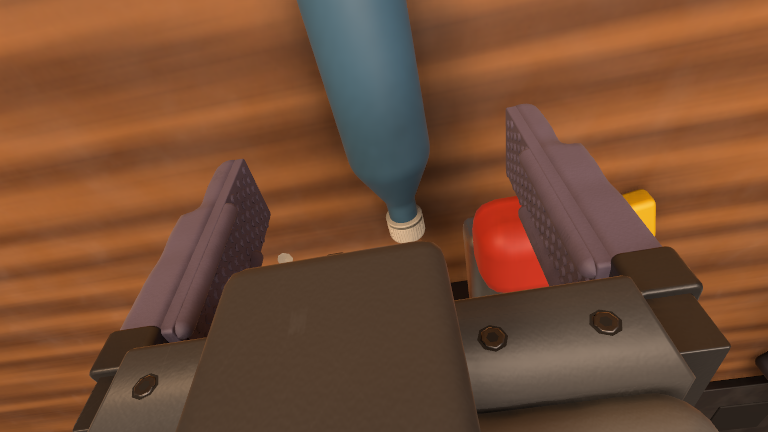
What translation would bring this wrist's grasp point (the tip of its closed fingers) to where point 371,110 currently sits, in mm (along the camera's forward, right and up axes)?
(57, -4, 35)

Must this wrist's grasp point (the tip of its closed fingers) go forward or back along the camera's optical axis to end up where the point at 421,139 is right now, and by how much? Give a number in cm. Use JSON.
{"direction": "forward", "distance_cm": 8.1}

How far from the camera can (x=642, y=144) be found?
0.962ft

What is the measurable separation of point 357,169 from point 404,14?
0.288ft

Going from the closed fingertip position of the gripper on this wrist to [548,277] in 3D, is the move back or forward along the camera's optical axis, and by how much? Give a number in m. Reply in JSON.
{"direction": "back", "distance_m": 0.042}

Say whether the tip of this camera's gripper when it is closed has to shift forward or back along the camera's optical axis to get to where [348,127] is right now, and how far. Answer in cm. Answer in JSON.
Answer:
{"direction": "forward", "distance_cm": 6.9}

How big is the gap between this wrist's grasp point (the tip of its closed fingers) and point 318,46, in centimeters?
8.2

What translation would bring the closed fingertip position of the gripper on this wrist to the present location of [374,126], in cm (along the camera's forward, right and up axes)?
(6.3, -0.3, 2.8)

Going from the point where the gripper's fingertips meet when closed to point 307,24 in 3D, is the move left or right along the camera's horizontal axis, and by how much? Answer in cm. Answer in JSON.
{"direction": "left", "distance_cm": 3.4}

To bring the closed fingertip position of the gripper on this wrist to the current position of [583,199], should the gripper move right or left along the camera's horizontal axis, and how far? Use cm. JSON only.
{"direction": "right", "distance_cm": 5.0}

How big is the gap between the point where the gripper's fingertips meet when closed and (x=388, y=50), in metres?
0.07

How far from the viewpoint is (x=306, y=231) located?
336mm

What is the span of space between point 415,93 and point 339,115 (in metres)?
0.04

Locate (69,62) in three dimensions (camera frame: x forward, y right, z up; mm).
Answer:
(243, -185, 90)

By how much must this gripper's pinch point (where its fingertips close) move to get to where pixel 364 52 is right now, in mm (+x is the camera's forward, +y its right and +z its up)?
(38, -7, 57)

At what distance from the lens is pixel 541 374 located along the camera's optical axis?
2.42 inches

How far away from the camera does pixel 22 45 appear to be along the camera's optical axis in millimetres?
236

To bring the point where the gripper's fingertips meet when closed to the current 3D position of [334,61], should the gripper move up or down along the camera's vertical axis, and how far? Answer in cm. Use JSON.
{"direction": "up", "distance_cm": 5.5}

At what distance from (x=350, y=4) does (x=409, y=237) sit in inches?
6.19

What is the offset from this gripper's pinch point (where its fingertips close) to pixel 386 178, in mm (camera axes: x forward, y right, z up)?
(85, 4, 3)
